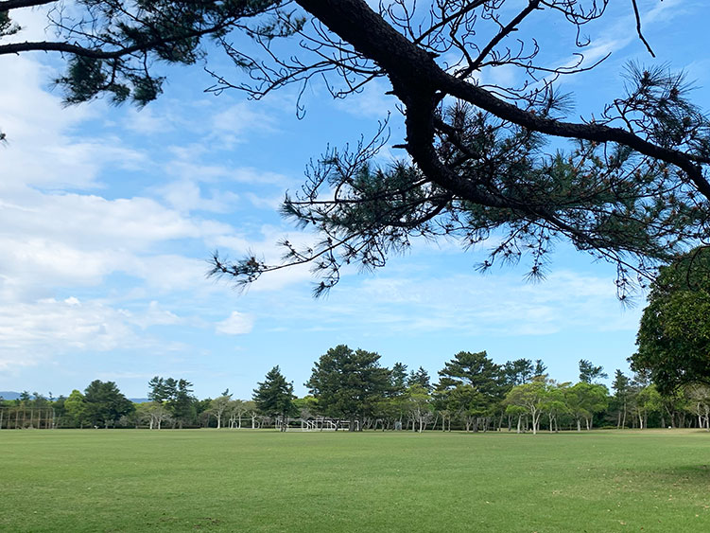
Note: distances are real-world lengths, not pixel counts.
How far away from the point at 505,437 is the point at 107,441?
22.2 meters

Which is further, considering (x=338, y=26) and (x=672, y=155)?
(x=672, y=155)

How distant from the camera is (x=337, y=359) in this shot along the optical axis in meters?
50.3

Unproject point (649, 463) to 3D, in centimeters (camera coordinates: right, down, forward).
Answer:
(791, 528, 1599)

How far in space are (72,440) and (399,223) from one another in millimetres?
30939

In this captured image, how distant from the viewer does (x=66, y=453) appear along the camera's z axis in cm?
1990

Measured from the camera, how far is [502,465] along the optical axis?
50.6 ft

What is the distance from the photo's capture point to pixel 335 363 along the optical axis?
50.4 m

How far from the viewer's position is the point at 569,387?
50818 millimetres

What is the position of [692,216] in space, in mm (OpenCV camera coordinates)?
(2100, -311, 3718)

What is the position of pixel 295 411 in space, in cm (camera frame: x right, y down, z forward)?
(-548, 1328, 5412)

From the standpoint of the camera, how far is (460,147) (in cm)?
346

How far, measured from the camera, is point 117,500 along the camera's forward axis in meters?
9.17

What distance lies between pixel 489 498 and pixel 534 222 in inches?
260

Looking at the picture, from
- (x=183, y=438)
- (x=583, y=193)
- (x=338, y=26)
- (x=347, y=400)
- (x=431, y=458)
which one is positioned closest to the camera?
(x=338, y=26)

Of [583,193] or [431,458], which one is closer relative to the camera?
[583,193]

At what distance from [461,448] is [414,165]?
21250mm

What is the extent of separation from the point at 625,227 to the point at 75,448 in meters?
23.9

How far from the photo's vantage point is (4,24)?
207 inches

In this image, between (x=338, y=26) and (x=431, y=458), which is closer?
(x=338, y=26)

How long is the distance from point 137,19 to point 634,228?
135 inches

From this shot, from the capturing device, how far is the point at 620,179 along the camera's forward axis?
3.76 metres

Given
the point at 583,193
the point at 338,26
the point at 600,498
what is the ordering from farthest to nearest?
the point at 600,498
the point at 583,193
the point at 338,26
